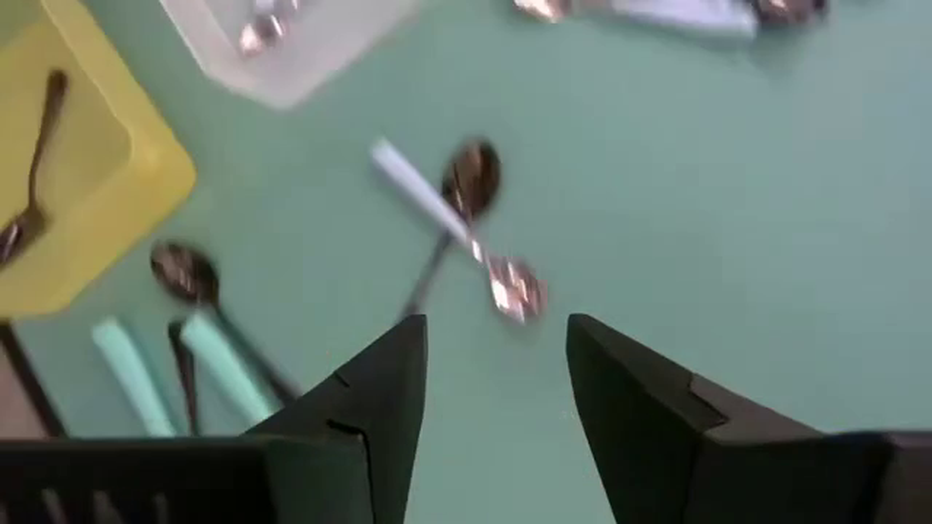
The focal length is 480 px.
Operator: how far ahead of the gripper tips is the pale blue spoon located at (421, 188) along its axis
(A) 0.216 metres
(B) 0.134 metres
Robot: (A) 0.216 metres
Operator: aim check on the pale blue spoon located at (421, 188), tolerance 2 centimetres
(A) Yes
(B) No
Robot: (B) No
